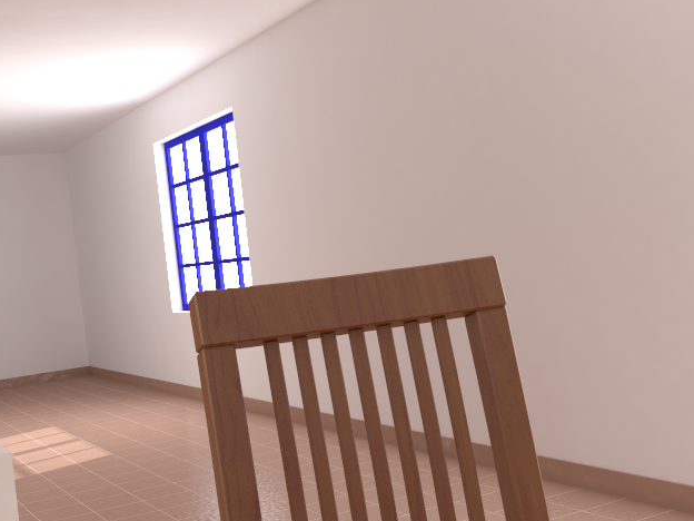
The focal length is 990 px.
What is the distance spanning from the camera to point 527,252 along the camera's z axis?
4.25m

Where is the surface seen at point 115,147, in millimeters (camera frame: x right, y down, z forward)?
(-2186, -1064, 9200)

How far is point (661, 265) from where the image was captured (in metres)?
3.63

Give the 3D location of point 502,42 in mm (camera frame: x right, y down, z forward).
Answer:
(660, -928, 4252)

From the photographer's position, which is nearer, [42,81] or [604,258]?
[604,258]

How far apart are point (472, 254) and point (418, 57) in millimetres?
1002

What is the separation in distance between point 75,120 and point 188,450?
4096 millimetres

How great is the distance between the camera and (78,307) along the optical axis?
35.6 feet

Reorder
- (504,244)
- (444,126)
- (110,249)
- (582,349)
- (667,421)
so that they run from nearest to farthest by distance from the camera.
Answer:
1. (667,421)
2. (582,349)
3. (504,244)
4. (444,126)
5. (110,249)

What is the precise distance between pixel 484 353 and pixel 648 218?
2.79 meters

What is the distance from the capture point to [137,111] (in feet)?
28.0

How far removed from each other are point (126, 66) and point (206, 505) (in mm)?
3468

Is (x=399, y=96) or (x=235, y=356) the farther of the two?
(x=399, y=96)

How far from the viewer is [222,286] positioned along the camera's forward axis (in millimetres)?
7539

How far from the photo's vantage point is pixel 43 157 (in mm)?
10745

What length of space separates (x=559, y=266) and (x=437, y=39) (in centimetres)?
128

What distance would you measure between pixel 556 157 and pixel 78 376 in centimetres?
794

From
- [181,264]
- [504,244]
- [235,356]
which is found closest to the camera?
[235,356]

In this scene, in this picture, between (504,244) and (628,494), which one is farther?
(504,244)

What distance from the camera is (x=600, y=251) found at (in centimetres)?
388

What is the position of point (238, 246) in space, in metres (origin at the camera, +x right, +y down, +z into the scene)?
(-0.80, -0.10, 7.21)

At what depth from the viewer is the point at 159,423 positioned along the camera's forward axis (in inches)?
272

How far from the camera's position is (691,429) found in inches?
141
